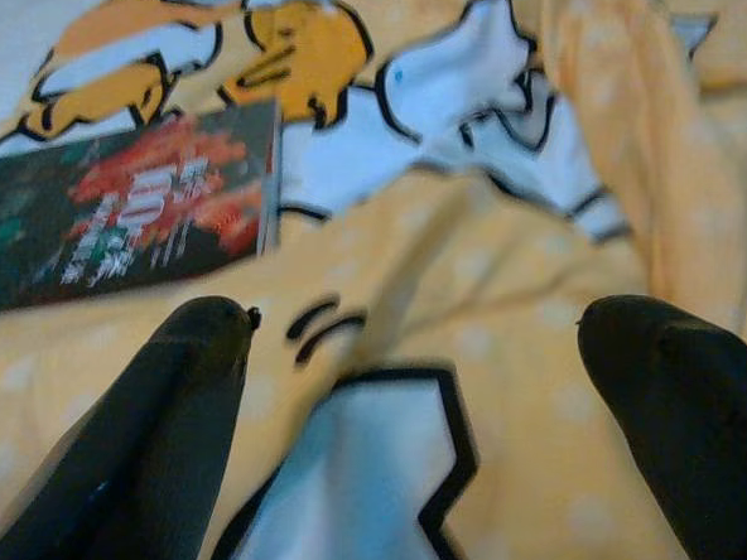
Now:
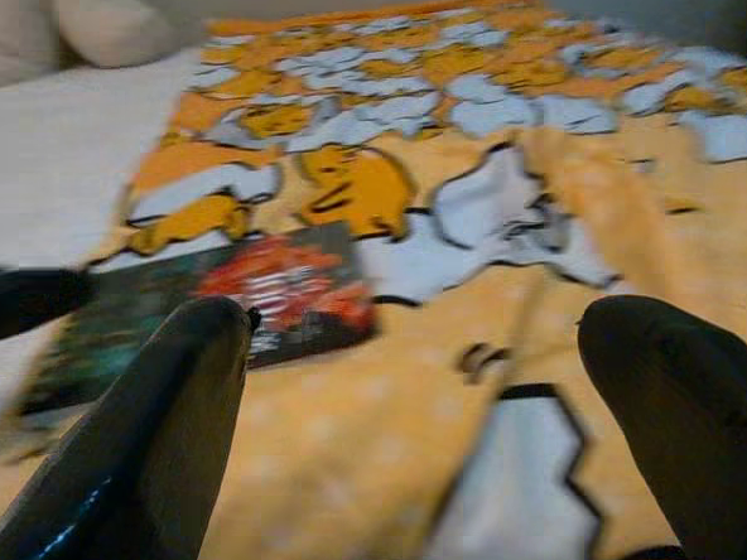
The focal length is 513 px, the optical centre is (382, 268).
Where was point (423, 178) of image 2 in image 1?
[383, 42]
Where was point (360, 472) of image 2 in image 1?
hidden
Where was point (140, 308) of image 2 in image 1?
[7, 209]
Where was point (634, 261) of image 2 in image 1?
[630, 173]
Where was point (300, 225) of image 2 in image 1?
[221, 104]
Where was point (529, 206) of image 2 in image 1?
[512, 81]
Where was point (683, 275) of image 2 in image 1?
[697, 199]
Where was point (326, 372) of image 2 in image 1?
[124, 325]
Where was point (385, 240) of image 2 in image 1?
[312, 126]
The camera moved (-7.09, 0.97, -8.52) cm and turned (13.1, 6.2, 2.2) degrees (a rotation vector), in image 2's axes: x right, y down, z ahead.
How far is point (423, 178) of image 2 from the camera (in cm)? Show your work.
Same point in image 1: (383, 42)
Lens distortion: small
Without the rotation = (383, 42) rotated by (-13.1, -6.2, -2.2) degrees = (323, 172)
Disparity in x = 323 - 423 = -100 px
Pixels from centre = 323 - 382 = -59 px
Depth = (focal length * move right - pixels from centre * move ahead) / disparity = (513 * (-7.09) - (-59) * (-8.52)) / (-100) = (-3637.17 - 502.68) / (-100) = -4139.85 / (-100) = 41.4 cm
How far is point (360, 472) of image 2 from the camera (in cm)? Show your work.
Same point in image 1: hidden, so can't triangulate
Estimated depth: about 19.6 cm
